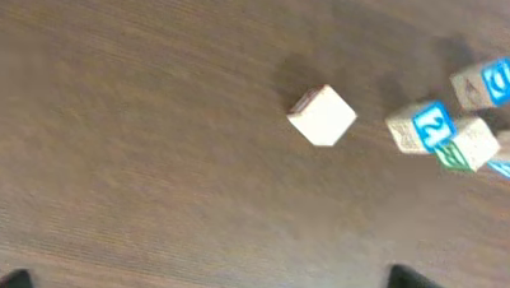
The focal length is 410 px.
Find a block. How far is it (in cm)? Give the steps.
Position in the image: (487, 84)
Edge pixels: (480, 63), (494, 106)
Size in the image = √((494 − 480)² + (106 − 63)²) = 45 px
Physical size ≈ 3.5 cm
Depth = focal length × physical size / size in the image = 410 × 3.5 / 45 = 31.9 cm
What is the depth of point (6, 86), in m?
0.279
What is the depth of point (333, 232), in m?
0.325
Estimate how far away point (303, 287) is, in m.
0.319
